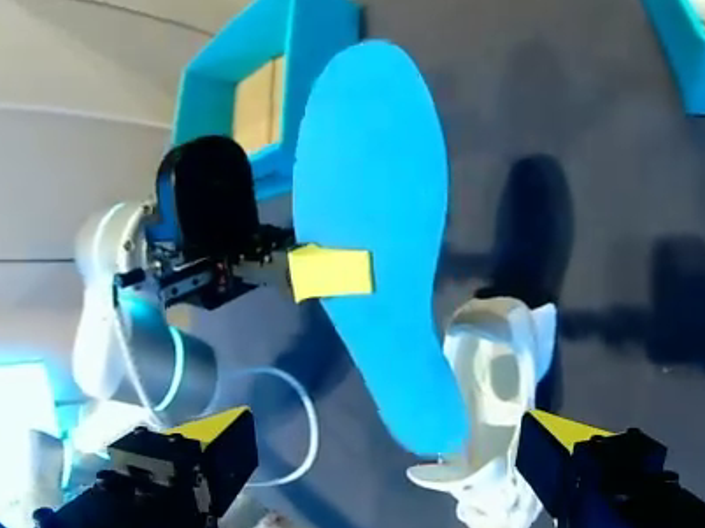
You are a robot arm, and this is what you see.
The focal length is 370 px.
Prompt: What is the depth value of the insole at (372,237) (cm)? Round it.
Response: ~18 centimeters

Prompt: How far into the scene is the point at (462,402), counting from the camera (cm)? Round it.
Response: ~19 centimeters

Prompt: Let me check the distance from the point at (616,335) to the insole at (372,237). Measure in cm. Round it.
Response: ~27 centimeters

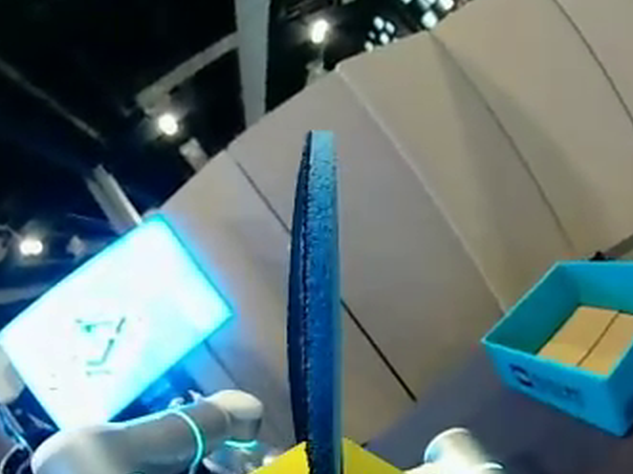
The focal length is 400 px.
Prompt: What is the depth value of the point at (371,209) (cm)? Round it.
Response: ~198 centimeters

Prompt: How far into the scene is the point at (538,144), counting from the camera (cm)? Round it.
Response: ~215 centimeters

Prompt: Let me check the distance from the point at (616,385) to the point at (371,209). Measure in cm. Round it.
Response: ~158 centimeters

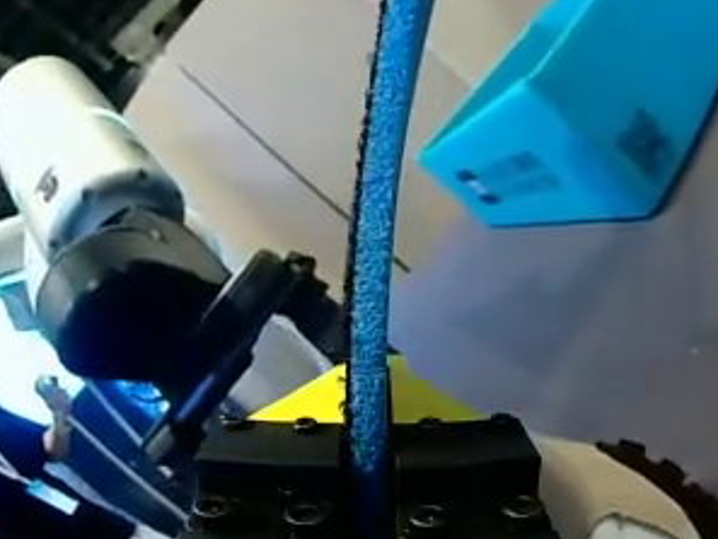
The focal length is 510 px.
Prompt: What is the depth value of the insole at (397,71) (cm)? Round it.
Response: ~7 centimeters

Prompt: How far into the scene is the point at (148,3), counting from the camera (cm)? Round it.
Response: ~476 centimeters

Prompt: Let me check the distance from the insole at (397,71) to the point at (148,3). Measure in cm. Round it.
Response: ~599 centimeters

